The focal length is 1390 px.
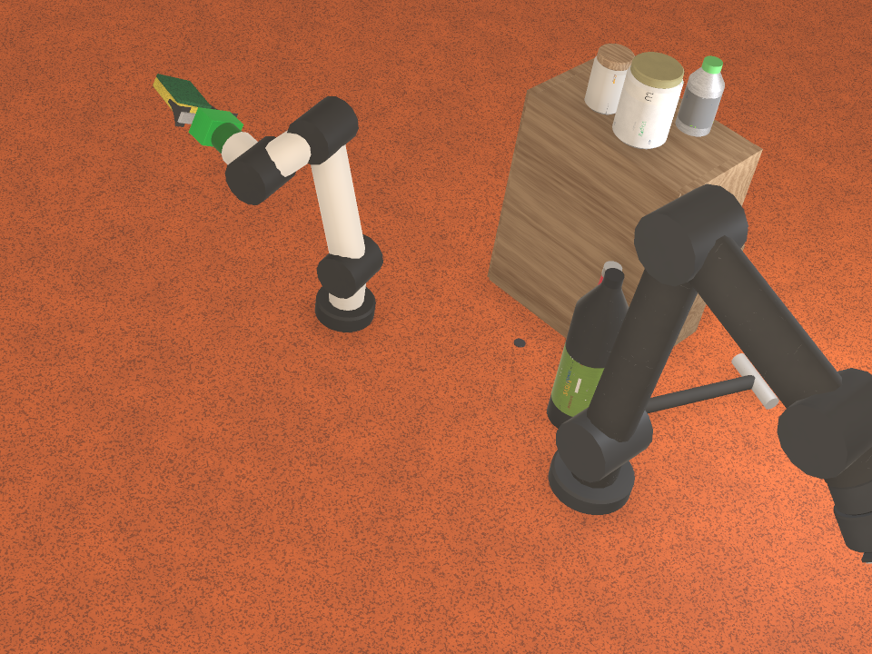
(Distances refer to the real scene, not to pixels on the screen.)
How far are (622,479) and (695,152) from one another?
0.522 meters

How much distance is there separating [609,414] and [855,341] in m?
0.717

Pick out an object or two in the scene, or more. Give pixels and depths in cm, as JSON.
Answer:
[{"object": "bottle", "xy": [701, 98], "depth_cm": 214.6}, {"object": "sponge", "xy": [180, 93], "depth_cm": 227.5}]

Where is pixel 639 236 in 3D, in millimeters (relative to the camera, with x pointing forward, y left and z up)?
(1792, -263, 117)

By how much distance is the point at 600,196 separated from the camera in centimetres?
220.1

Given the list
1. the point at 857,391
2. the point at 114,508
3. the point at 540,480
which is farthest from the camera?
the point at 540,480

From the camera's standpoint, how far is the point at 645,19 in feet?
10.597

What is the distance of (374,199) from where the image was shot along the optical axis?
2.617 meters

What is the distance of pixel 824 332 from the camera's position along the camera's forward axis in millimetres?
2513

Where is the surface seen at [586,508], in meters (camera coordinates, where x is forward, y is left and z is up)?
(2.118, -0.230, -0.277)

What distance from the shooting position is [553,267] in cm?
235.5

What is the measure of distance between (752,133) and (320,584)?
1504 mm

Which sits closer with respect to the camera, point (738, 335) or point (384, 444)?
point (738, 335)

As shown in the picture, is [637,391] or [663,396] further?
[663,396]

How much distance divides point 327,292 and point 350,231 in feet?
0.535

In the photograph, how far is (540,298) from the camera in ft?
7.925

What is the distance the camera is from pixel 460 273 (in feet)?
8.191

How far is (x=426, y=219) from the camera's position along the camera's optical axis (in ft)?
8.513
